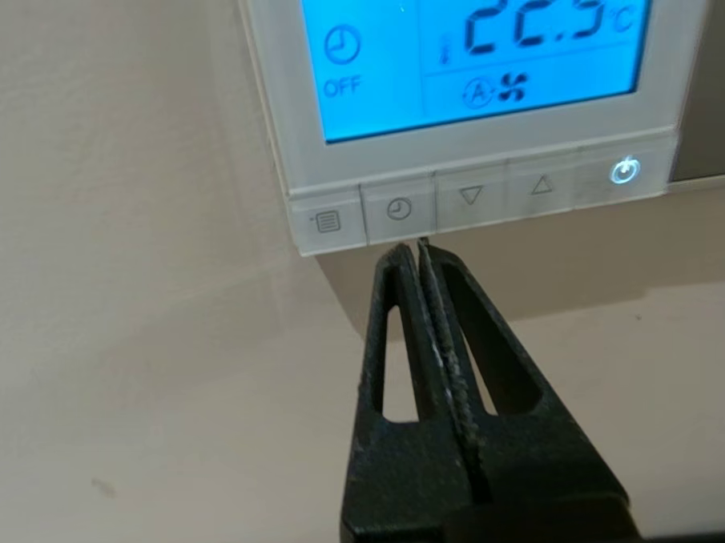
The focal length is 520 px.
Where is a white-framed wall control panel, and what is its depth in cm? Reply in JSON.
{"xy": [475, 152], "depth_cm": 10.3}
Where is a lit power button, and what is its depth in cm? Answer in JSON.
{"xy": [625, 172], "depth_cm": 10.9}
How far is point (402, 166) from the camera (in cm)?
10.4
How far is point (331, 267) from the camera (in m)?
0.135
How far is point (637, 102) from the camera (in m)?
0.101
